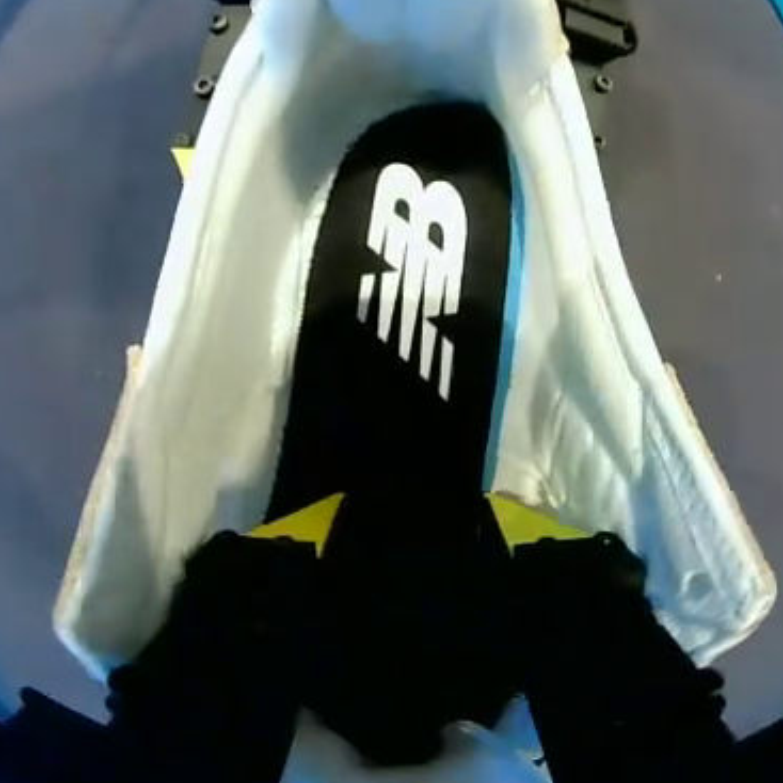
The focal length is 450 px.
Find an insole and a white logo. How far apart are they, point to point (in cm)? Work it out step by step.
Insole: at (404, 297), depth ≈ 11.3 cm
White logo: at (419, 225), depth ≈ 11.3 cm
Difference in the image plane ≈ 1.9 cm
Depth difference = 11.3 - 11.3 = 0.0 cm
Distance = √(difference in the image plane² + depth difference²) = √(1.9² + 0.0²) = 1.9 cm
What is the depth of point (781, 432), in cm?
16.0
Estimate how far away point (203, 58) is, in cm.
9.6
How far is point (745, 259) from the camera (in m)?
0.166
